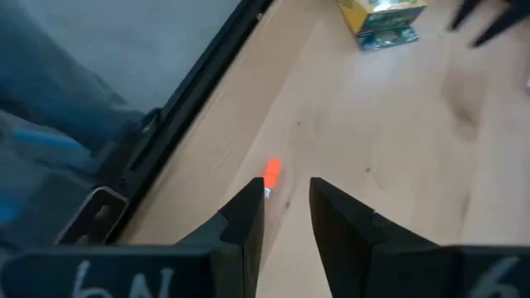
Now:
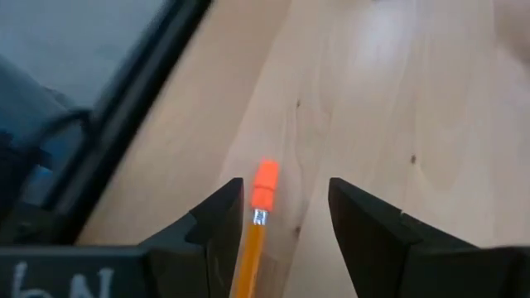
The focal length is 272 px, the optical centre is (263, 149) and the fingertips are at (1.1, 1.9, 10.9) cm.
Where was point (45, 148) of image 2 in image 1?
[140, 134]
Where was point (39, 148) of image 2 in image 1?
[140, 131]
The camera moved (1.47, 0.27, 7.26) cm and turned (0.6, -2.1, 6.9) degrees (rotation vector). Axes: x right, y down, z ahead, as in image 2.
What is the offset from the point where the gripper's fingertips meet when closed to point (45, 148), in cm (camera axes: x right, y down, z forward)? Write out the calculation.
Same point in image 1: (140, 134)
Lens distortion: small
Without the rotation = (140, 134) rotated by (-0.6, 2.1, -6.9) degrees = (151, 151)
Shift in x = 151 - 45 = 106 px
Pixels from centre = 151 - 263 = -112 px
Depth = (focal length * move right - pixels from centre * move ahead) / shift = (272 * 1.47 - (-112) * 7.26) / 106 = (399.84 - (-813.12)) / 106 = 1212.96 / 106 = 11.4 cm
Right of the camera ≈ -9.3 cm
Down from the camera ≈ -0.1 cm
From the fingertips = (right, down, depth) - fingertips = (-9.3, -0.1, 11.4) - (1.1, 1.9, 10.9) = (-10.4, -2.0, 0.5) cm
Between the fingers? no
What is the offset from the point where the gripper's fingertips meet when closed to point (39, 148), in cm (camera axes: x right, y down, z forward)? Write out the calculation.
Same point in image 1: (140, 131)
Lens distortion: small
Without the rotation = (140, 131) rotated by (-0.6, 2.1, -6.9) degrees = (151, 148)
Shift in x = 151 - 39 = 112 px
Pixels from centre = 151 - 263 = -112 px
Depth = (focal length * move right - pixels from centre * move ahead) / shift = (272 * 1.47 - (-112) * 7.26) / 112 = (399.84 - (-813.12)) / 112 = 1212.96 / 112 = 10.8 cm
Right of the camera = (x - centre x) * depth / focal length = (39 - 263) * 10.8 / 272 = -8.9 cm
Down from the camera = (y - centre y) * depth / focal length = (148 - 149) * 10.8 / 272 = 0.0 cm
From the fingertips = (right, down, depth) - fingertips = (-8.9, 0.0, 10.8) - (1.1, 1.9, 10.9) = (-10.0, -1.9, -0.1) cm
Between the fingers? no
